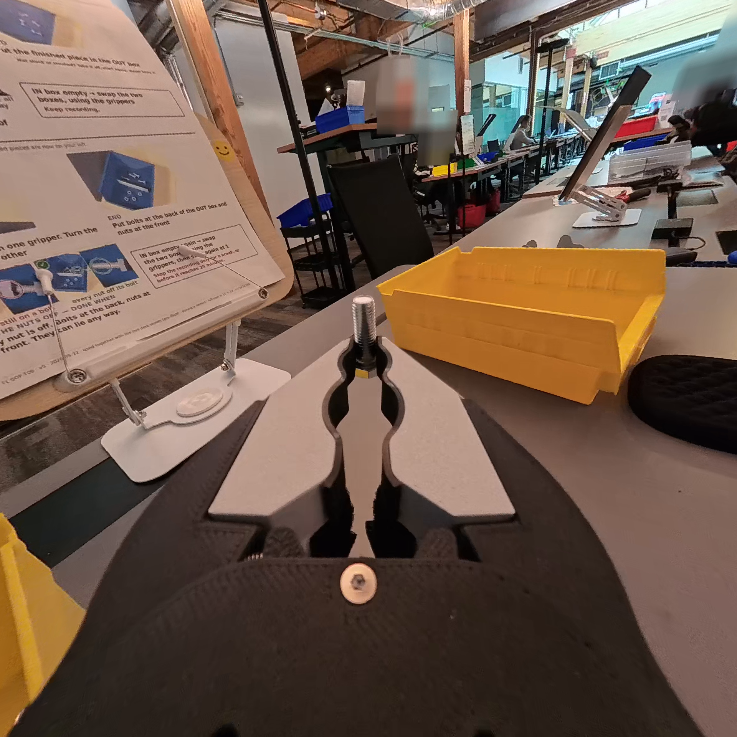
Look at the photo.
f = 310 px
### I'd like to know the distance between the yellow bin @ column 518, row 319 and the surface at column 314, row 494. Use millimeters. Reply in plain English.
Around 304 mm.

### What depth does the camera see the white stand @ column 169, row 434 at, in millimeters? Reply in plain English.
Looks like 395 mm.

### Which one is more in the foreground, the silver bolt @ column 364, row 319 or the surface at column 373, row 539? Reply in plain English.
It looks like the silver bolt @ column 364, row 319 is nearer.

